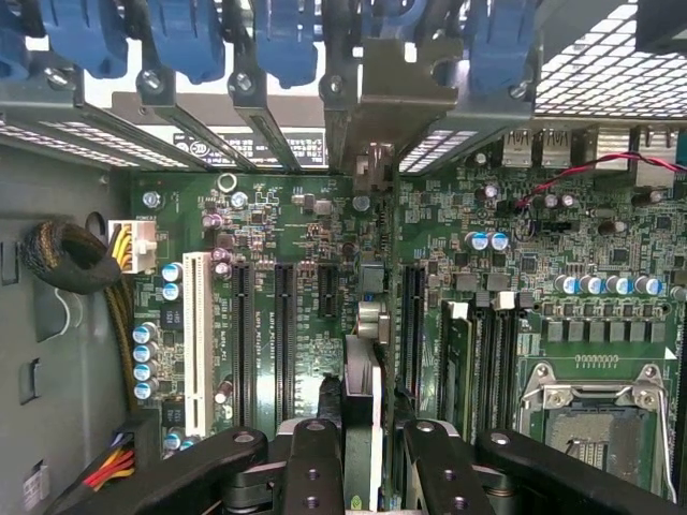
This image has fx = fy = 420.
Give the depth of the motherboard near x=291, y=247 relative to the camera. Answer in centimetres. It's about 20.4 cm away.
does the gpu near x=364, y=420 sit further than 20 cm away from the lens No
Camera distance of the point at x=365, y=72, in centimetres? 8.9 cm, roughly.
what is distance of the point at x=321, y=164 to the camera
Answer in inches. I'd say 7.2 in.
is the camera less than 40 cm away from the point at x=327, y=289 Yes
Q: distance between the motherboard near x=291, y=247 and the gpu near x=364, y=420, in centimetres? Somewhere around 10.1 cm.
